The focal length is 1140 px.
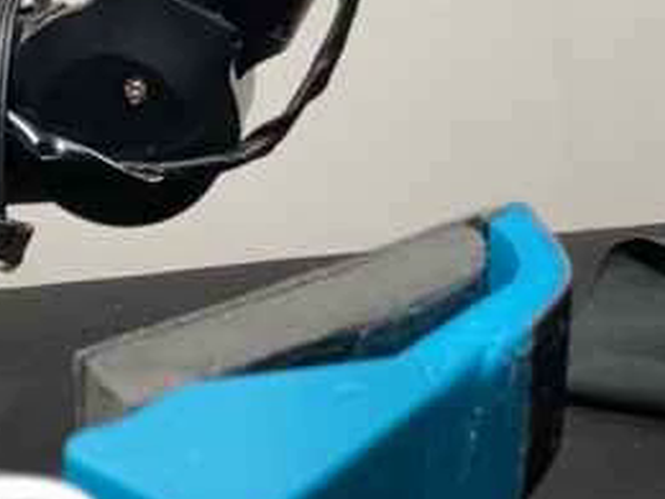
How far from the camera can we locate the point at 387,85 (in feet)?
2.47

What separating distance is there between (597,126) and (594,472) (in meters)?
0.31

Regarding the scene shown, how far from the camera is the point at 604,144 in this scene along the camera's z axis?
29.91 inches

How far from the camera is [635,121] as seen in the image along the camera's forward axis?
75.3 cm

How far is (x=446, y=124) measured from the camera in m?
0.76

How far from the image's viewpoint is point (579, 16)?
2.388 feet

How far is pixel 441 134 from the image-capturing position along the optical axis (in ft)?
2.50

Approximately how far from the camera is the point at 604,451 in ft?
1.73

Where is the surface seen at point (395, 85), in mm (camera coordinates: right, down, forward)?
(42, -109, 751)

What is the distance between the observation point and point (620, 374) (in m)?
0.57

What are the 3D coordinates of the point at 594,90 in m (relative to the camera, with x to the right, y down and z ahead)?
(0.174, -0.105, 0.746)

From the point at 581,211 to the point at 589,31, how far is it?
0.12 metres

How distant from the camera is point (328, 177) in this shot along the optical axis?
30.56 inches

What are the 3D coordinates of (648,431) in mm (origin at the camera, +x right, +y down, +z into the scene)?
(146, 83, 540)
